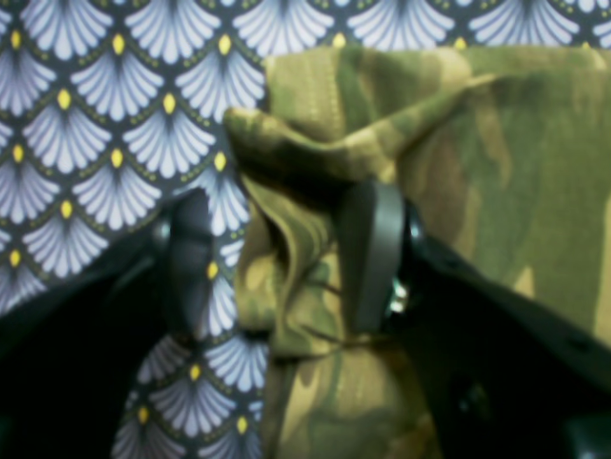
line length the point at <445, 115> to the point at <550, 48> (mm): 43
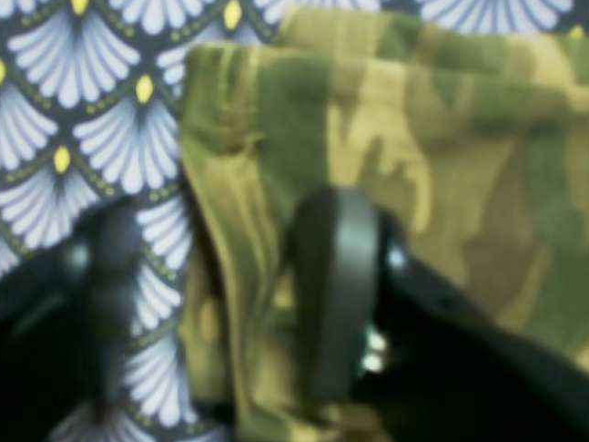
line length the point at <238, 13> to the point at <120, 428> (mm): 110
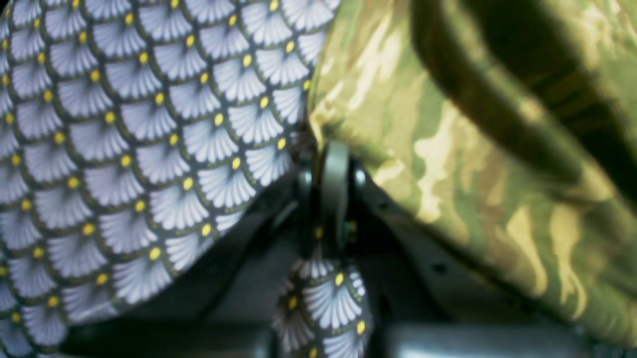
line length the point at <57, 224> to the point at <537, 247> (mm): 259
